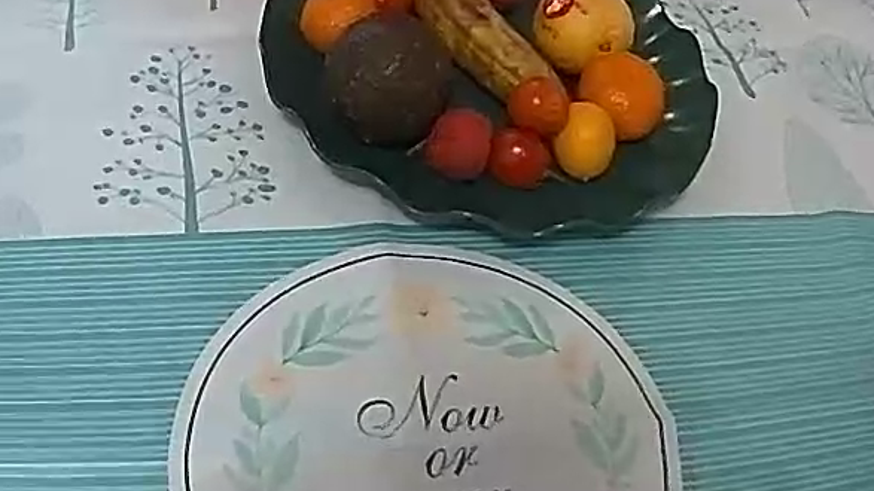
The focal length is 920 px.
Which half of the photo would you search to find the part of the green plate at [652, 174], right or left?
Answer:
right
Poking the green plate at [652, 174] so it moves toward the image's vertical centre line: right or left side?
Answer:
right
